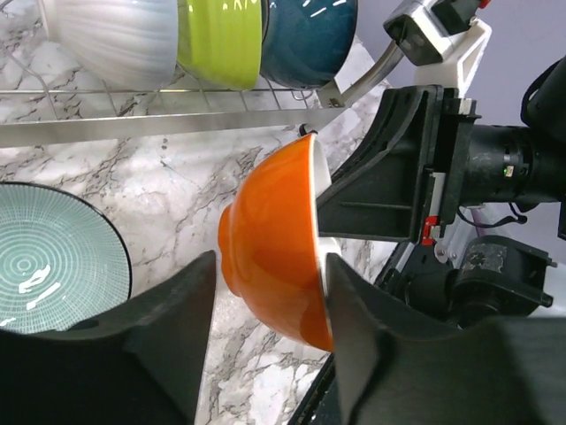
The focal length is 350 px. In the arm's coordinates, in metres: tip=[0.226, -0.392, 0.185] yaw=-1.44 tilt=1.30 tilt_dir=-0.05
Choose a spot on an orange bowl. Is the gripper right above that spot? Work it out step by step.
Orange bowl: pixel (274, 251)
Going straight down, the gripper lands at: (270, 260)
Error right in the picture: about -0.002 m
Error up in the picture: about 0.002 m
Picture right, in the arm's axes = (cos(yaw), sin(yaw)) = (cos(-1.44), sin(-1.44)) = (0.130, -0.991)
Picture up, in the arm's axes = (-sin(yaw), cos(yaw)) = (0.991, 0.130)
Move = error right * picture right + error up * picture up = -0.002 * (0.130, -0.991) + 0.002 * (0.991, 0.130) = (0.002, 0.002) m
New position = tip + move = (0.226, -0.392) + (0.002, 0.002) = (0.228, -0.390) m
Length of the move = sqrt(0.002^2 + 0.002^2) = 0.003 m
Lined up (within 0.02 m)? 0.003 < 0.02, so yes
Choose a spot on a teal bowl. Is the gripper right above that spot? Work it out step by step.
Teal bowl: pixel (65, 265)
Going straight down, the gripper lands at: (270, 260)
Error right in the picture: about -0.076 m
Error up in the picture: about 0.016 m
Picture right, in the arm's axes = (cos(yaw), sin(yaw)) = (cos(-1.44), sin(-1.44)) = (0.130, -0.991)
Picture up, in the arm's axes = (-sin(yaw), cos(yaw)) = (0.991, 0.130)
Move = error right * picture right + error up * picture up = -0.076 * (0.130, -0.991) + 0.016 * (0.991, 0.130) = (0.006, 0.077) m
New position = tip + move = (0.226, -0.392) + (0.006, 0.077) = (0.232, -0.315) m
Length of the move = sqrt(0.006^2 + 0.077^2) = 0.077 m
Lined up (within 0.02 m)? 0.077 >= 0.02, so no
